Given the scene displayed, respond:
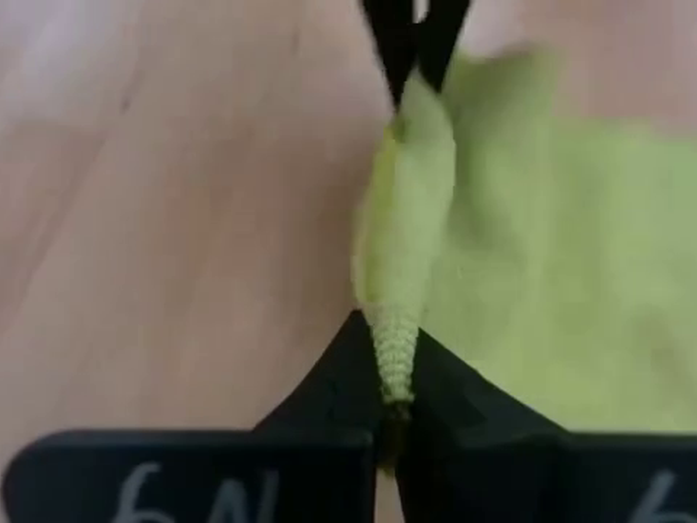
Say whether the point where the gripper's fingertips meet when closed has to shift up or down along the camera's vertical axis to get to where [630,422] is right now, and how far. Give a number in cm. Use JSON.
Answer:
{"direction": "down", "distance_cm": 3.4}

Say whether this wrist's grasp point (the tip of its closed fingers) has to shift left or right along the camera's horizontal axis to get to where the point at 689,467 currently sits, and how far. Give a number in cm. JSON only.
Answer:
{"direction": "right", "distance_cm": 2.0}

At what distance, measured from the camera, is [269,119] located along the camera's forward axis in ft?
0.551

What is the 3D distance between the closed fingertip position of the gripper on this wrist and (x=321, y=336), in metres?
0.033

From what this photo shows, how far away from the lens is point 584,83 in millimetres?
209

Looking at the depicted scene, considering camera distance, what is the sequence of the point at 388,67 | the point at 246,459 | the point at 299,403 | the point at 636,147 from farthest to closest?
the point at 636,147 → the point at 388,67 → the point at 299,403 → the point at 246,459

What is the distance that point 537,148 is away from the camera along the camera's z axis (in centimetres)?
19.4

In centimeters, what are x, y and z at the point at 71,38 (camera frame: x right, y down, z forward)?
(-10.1, -8.1, 16.6)

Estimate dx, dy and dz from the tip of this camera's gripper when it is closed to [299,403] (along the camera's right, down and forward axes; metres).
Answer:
(-0.012, 0.001, -0.044)

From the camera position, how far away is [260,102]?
170 mm

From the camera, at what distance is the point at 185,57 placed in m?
0.172

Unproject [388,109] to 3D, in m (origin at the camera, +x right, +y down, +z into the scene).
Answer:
(0.015, -0.058, 0.181)

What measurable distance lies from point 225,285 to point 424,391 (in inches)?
3.35

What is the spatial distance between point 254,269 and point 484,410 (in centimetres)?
9.4

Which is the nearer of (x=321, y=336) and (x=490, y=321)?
(x=321, y=336)

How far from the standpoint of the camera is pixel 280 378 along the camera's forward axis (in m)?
0.132

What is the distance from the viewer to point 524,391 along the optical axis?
15.8 centimetres

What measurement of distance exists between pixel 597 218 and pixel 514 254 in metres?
0.040

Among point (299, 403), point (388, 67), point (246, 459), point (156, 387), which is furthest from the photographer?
point (388, 67)

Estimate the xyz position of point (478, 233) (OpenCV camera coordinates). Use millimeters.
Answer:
(47, -10, 176)

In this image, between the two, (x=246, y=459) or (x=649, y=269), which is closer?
(x=246, y=459)

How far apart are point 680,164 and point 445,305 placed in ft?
0.409

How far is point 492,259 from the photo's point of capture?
0.568 ft

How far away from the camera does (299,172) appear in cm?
16.1

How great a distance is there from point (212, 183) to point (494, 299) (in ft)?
0.341

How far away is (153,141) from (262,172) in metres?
0.038

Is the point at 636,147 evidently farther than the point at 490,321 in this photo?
Yes
